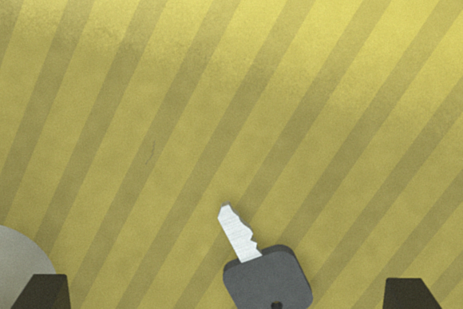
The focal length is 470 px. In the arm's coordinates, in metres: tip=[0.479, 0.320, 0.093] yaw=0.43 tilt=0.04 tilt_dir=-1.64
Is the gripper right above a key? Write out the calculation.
Key: pixel (261, 270)
Spot straight below the gripper: (226, 252)
Gap right in the picture ≈ 0.011 m
Gap up in the picture ≈ -0.004 m
Picture right, in the arm's axes = (cos(yaw), sin(yaw)) = (cos(0.43), sin(0.43)) = (0.909, 0.417)
Picture up, in the arm's axes = (-sin(yaw), cos(yaw)) = (-0.417, 0.909)
Move = gap right × picture right + gap up × picture up = 0.011 × (0.909, 0.417) + (-0.004) × (-0.417, 0.909) = (0.012, 0.001) m
Target = tip + move = (0.479, 0.320) + (0.012, 0.001) = (0.491, 0.321) m
Length of the move = √(0.012² + 0.001²) = 0.012 m
Lined up (within 0.02 m)? 0.012 < 0.02, so yes
